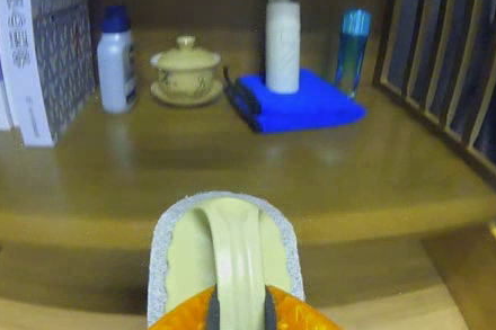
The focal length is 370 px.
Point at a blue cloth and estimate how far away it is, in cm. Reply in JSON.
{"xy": [317, 107], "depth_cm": 40.0}
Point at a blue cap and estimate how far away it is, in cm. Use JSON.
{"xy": [117, 17], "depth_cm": 35.1}
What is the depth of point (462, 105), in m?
0.363
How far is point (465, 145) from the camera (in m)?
0.343
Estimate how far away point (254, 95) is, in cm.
42.3
